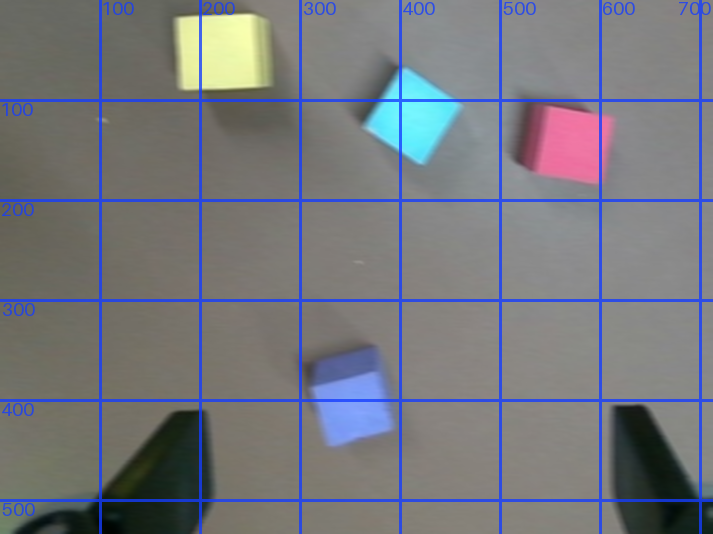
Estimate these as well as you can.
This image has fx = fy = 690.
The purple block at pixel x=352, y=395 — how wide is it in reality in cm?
6.4cm

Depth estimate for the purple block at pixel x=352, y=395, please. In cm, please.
59.4cm

